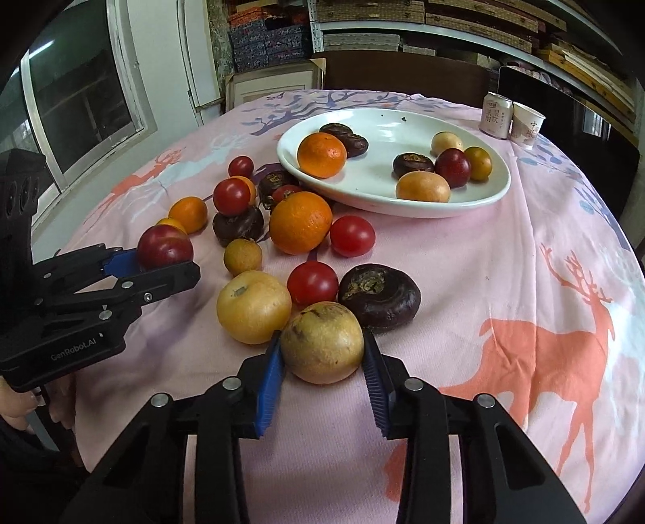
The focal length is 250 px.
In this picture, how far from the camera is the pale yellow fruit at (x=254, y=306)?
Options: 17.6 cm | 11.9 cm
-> 11.9 cm
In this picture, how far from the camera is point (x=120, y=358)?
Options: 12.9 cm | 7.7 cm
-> 12.9 cm
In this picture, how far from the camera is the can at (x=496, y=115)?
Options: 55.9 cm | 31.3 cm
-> 31.3 cm
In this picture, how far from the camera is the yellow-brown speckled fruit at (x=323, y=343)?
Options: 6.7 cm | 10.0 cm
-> 10.0 cm
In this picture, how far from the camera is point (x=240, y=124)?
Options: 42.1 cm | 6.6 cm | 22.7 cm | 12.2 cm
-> 42.1 cm
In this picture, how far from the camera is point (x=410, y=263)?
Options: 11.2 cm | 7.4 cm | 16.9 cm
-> 16.9 cm
